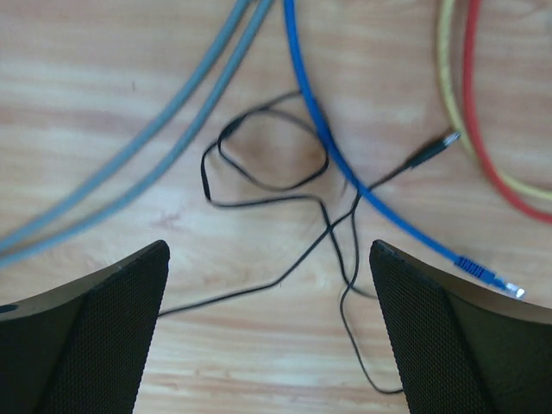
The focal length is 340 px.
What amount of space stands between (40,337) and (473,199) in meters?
0.255

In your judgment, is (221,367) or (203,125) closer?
(203,125)

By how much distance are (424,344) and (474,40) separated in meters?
0.194

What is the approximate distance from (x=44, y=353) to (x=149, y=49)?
190mm

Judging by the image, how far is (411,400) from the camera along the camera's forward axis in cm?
11.0

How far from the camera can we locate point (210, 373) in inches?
10.92

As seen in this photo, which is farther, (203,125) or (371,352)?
(371,352)

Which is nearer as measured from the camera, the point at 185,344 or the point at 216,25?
the point at 216,25

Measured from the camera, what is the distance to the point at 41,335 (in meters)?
0.068

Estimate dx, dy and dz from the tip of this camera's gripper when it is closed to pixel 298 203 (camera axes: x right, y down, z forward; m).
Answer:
(0.020, -0.022, 0.086)

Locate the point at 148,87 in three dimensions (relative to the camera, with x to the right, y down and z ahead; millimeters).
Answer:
(-79, -75, 212)

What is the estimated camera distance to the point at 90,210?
0.237 meters

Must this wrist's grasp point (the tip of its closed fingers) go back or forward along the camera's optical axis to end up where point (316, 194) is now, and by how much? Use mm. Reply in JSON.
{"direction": "forward", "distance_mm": 84}

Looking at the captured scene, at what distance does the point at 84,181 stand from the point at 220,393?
20.4 cm

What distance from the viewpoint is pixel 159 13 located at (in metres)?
0.200

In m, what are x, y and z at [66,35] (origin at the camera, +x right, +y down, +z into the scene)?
(-0.127, -0.105, 0.204)

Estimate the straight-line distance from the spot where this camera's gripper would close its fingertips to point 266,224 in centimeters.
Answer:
9.0

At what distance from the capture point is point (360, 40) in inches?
8.06

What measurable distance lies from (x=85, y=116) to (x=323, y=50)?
0.524 feet

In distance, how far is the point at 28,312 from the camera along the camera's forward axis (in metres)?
0.073

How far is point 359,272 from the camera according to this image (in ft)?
0.820

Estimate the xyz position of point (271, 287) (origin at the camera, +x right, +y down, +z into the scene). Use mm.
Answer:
(-1, 62, 254)

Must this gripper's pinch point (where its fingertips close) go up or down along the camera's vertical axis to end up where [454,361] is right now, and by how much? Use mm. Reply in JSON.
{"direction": "down", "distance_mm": 19}

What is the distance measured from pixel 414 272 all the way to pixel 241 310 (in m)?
0.178

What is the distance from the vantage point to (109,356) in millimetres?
96
